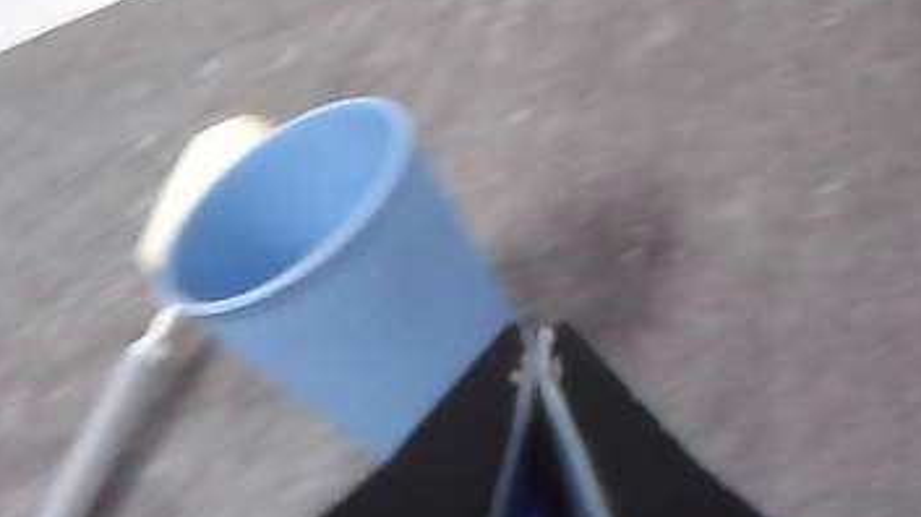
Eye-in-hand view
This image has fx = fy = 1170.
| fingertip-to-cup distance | 16.8 centimetres |
